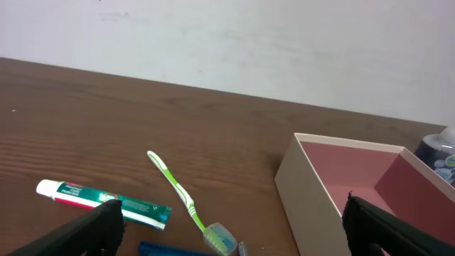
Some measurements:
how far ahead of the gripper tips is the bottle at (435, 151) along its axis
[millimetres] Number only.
250
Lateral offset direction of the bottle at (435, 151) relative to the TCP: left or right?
right
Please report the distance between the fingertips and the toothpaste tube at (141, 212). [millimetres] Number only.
200
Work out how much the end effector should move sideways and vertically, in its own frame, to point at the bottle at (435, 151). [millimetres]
right: 338, down: 127
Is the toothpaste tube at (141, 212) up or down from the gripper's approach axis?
down
